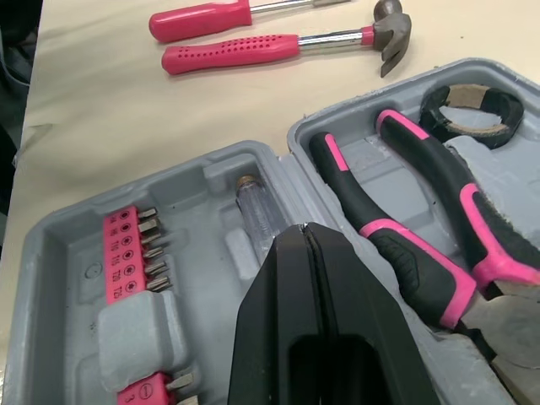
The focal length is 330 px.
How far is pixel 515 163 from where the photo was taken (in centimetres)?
14.3

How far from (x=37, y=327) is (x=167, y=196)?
7.2cm

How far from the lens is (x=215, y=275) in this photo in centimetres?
13.1

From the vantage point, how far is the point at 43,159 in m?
0.217

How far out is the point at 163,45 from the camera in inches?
11.22

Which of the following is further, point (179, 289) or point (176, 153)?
point (176, 153)

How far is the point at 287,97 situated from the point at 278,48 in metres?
0.045

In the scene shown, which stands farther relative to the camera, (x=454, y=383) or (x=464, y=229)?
(x=464, y=229)

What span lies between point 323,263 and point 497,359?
6.6cm

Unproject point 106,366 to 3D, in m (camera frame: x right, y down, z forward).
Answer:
(-0.055, 0.055, 0.110)

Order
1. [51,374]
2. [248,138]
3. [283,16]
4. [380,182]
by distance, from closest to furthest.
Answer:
[51,374] < [380,182] < [248,138] < [283,16]

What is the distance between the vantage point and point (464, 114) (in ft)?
0.543

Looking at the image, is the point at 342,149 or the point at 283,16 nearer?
the point at 342,149

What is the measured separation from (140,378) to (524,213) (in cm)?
14.7

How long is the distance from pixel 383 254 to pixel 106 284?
0.108 metres

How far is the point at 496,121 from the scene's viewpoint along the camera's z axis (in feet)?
0.523

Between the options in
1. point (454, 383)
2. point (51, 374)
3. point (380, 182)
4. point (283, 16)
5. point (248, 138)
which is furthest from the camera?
point (283, 16)

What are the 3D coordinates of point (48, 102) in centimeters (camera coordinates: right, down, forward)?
(-17.6, -7.9, 26.1)

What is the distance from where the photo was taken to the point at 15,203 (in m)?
0.194

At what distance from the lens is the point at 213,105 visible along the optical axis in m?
0.220

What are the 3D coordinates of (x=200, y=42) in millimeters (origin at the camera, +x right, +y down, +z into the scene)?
(-59, -134, 277)

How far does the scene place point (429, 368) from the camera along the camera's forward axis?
0.096 metres

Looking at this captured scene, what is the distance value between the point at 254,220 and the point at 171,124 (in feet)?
0.360
